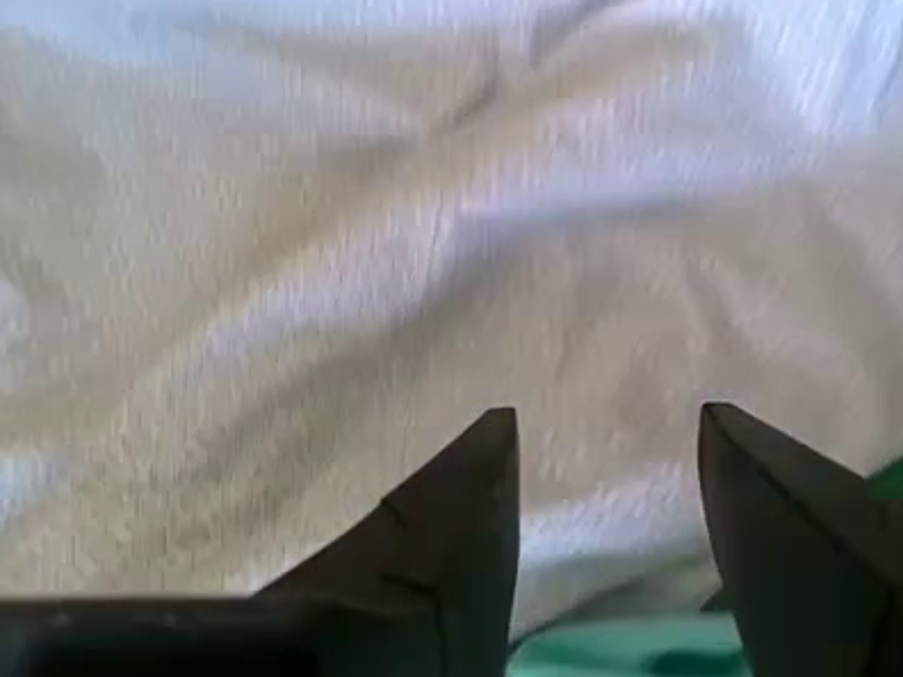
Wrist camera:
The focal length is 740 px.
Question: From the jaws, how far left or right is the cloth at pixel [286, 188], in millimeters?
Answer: Roughly 101 millimeters to the left.

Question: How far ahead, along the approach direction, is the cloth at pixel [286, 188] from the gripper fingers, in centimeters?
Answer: Still 17.0 centimeters.

